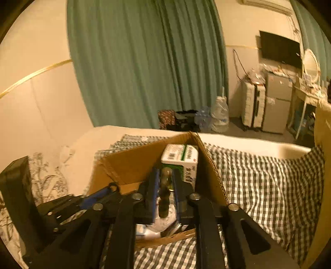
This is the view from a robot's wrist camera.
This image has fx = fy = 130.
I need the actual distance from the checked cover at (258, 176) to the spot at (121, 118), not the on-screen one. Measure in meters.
Roughly 1.160 m in a straight line.
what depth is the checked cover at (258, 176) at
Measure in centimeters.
I'd say 30.1 cm.
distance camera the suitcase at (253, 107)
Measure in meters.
About 1.297 m.
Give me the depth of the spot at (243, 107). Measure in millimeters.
Around 1432 mm.
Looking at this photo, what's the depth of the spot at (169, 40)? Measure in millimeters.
Estimated at 1615 mm.
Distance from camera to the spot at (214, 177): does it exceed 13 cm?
yes
